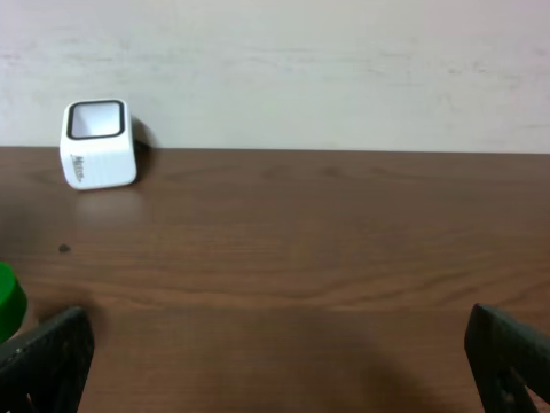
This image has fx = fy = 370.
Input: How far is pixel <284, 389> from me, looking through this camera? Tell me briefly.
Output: Depth: 25.4 centimeters.
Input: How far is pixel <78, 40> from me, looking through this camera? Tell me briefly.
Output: Depth: 52.2 centimeters.
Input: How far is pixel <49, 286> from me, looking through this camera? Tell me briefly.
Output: Depth: 33.7 centimeters.
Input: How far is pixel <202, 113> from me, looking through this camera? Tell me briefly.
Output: Depth: 57.8 centimeters.
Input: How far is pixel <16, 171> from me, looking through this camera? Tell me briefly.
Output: Depth: 53.2 centimeters.
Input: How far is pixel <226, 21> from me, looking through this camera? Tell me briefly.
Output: Depth: 50.9 centimeters.
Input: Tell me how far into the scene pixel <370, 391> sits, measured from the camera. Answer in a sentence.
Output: It's about 25.3 centimeters away.
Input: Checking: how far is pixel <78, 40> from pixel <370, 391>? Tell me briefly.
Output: Just about 56.8 centimeters.
